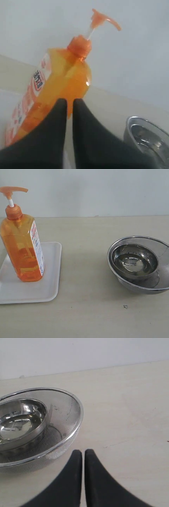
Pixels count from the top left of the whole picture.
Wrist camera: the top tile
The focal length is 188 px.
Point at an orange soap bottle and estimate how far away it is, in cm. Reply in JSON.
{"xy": [54, 88], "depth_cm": 29.9}
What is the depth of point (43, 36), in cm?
65.3
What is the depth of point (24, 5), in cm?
59.1
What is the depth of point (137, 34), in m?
0.710
